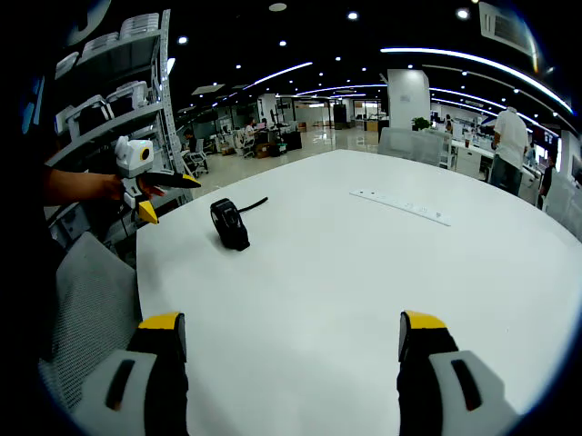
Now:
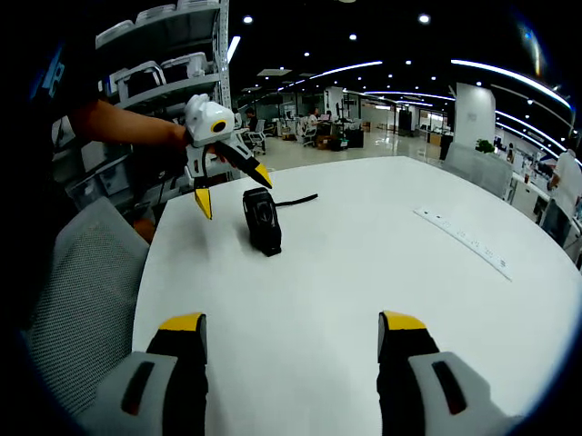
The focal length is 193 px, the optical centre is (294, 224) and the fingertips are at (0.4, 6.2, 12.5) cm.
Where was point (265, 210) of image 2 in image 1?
[232, 214]
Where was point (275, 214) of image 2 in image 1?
[239, 217]
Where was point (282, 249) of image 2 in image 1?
[250, 243]
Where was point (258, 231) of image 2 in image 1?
[228, 233]
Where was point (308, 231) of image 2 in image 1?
[268, 230]
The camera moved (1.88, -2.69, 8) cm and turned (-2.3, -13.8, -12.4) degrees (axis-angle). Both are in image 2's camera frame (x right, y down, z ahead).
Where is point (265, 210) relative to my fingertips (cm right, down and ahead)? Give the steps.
Match in image 1: (232, 214)
Lens distortion: too large to triangulate
Depth by eye ≈ 28.4 cm
Right of the camera = (x − centre x) × depth ÷ focal length = (265 − 294) × 28.4 ÷ 193 = -4.3 cm
Down from the camera = (y − centre y) × depth ÷ focal length = (210 − 224) × 28.4 ÷ 193 = -2.1 cm
From the fingertips = (right, down, depth) − fingertips = (-4.3, -2.1, 28.4) − (0.4, 6.2, 12.5) = (-4.7, -8.3, 15.9) cm
Between the fingers? no
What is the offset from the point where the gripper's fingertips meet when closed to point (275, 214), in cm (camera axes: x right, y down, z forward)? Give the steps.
Match in image 1: (239, 217)
Lens distortion: too large to triangulate
Depth by eye ≈ 29.5 cm
Right of the camera = (x − centre x) × depth ÷ focal length = (275 − 294) × 29.5 ÷ 193 = -2.9 cm
Down from the camera = (y − centre y) × depth ÷ focal length = (214 − 224) × 29.5 ÷ 193 = -1.5 cm
From the fingertips = (right, down, depth) − fingertips = (-2.9, -1.5, 29.5) − (0.4, 6.2, 12.5) = (-3.3, -7.7, 17.0) cm
Between the fingers? no
